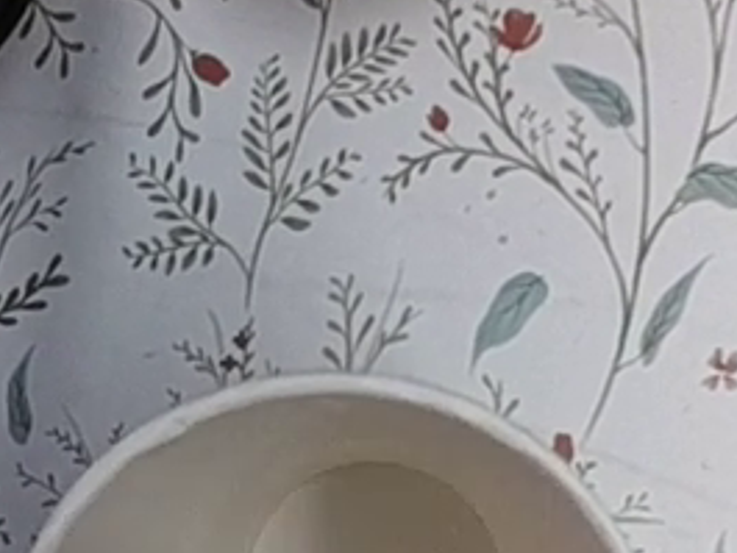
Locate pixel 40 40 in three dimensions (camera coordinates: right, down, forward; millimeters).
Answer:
(-89, -67, 247)

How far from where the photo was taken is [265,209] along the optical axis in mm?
235

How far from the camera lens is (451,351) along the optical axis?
0.226 m

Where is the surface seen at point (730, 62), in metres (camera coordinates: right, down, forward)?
(0.095, -0.057, 0.234)

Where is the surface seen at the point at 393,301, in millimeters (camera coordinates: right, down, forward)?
(6, 6, 229)

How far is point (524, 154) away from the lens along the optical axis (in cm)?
23.3

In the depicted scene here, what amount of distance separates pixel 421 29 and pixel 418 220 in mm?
51

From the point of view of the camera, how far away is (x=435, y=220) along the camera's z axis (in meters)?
0.231

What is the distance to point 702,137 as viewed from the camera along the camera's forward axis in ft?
0.758

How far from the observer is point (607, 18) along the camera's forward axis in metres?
0.238

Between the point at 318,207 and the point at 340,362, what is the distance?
3.9cm

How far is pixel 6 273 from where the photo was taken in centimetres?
23.6

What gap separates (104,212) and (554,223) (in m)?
0.113

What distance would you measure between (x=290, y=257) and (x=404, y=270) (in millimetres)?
28

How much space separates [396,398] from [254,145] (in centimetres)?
13.1

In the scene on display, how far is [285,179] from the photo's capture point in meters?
0.236

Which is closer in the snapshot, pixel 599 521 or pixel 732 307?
pixel 599 521

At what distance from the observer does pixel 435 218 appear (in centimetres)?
23.2

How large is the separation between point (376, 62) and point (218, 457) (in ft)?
0.431
